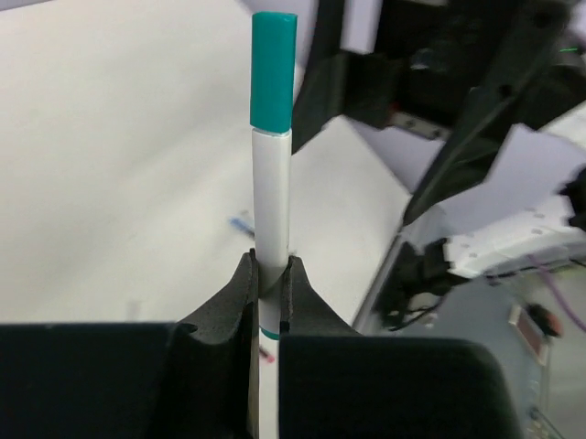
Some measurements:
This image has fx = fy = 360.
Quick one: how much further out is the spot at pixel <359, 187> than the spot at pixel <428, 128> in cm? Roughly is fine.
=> About 53 centimetres
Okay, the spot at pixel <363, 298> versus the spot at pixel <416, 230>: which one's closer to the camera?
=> The spot at pixel <363, 298>
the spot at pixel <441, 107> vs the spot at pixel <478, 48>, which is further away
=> The spot at pixel <441, 107>
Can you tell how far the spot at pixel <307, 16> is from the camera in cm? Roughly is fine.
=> About 78 centimetres
